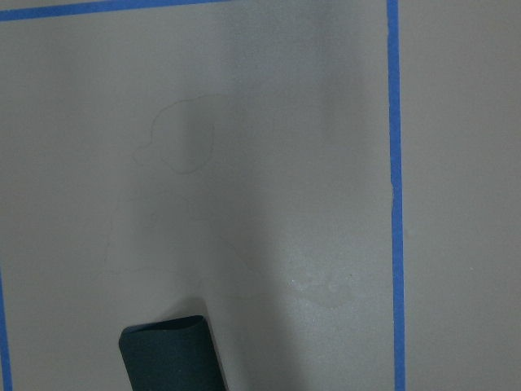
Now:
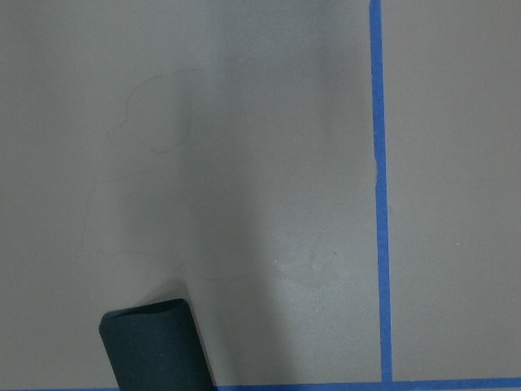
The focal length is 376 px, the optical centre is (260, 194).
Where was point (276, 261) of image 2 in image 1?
[293, 281]
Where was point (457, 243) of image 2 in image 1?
[471, 268]
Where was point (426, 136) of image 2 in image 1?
[441, 163]
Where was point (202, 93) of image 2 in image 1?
[225, 117]
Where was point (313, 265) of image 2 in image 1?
[329, 286]
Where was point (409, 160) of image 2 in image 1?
[424, 185]
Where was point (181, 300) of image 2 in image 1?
[201, 317]
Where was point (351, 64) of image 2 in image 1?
[369, 92]
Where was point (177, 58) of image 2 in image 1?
[201, 83]
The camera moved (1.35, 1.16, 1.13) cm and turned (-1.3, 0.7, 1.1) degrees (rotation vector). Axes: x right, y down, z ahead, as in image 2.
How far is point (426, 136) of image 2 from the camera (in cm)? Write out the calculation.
Same point in image 1: (441, 163)
Lens distortion: small
Corrected for the turn = (441, 163) rotated by (1.3, -0.7, -1.1) degrees = (435, 151)
Disparity in y = 151 - 136 = 15 px
Pixels from centre = 151 - 194 = -43 px
Depth = (focal length × move down - pixels from centre × move ahead) / disparity = (376 × 1.16 - (-43) × 1.13) / 15 = (436.16 - (-48.59)) / 15 = 484.75 / 15 = 32.3 cm
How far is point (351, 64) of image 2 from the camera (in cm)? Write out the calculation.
Same point in image 1: (369, 92)
Lens distortion: small
Corrected for the turn = (369, 92) rotated by (1.3, -0.7, -1.1) degrees = (363, 81)
Disparity in y = 81 - 64 = 17 px
Pixels from centre = 81 - 194 = -113 px
Depth = (focal length × move down - pixels from centre × move ahead) / disparity = (376 × 1.16 - (-113) × 1.13) / 17 = (436.16 - (-127.69)) / 17 = 563.85 / 17 = 33.2 cm
